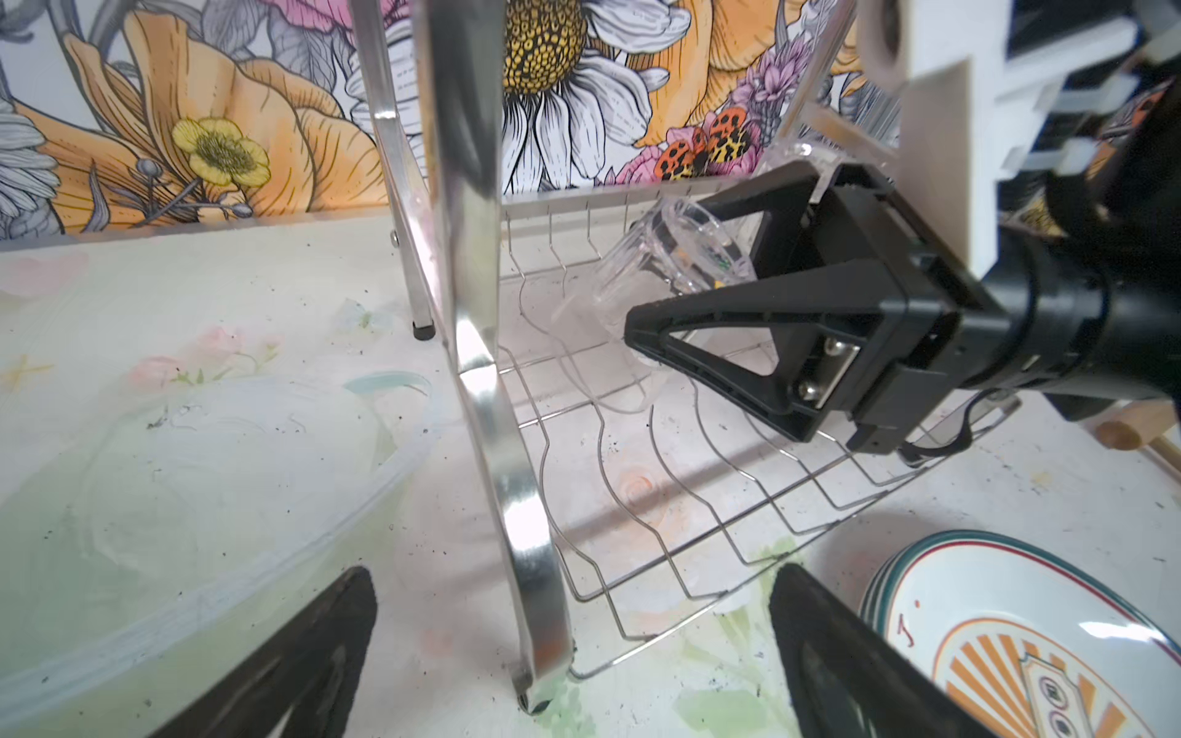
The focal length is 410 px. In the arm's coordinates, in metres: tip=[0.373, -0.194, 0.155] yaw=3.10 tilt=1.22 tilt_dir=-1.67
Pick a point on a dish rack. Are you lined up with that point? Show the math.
Dish rack: at (649, 508)
Where the gripper would land if lowered straight down: (563, 613)
Error right in the picture ≈ 0.070 m
Error up in the picture ≈ 0.084 m
Picture right, in the arm's axes = (cos(yaw), sin(yaw)) = (cos(3.10), sin(3.10)) = (-0.999, 0.042)
Picture up, in the arm's axes = (-sin(yaw), cos(yaw)) = (-0.042, -0.999)
Move = error right * picture right + error up * picture up = 0.070 * (-0.999, 0.042) + 0.084 * (-0.042, -0.999) = (-0.073, -0.081) m
Goal = tip + move = (0.373, -0.194) + (-0.073, -0.081) = (0.300, -0.275) m
Length of the move = sqrt((-0.073)^2 + (-0.081)^2) = 0.109 m
Lined up (within 0.02 m)? 0.109 >= 0.02, so no
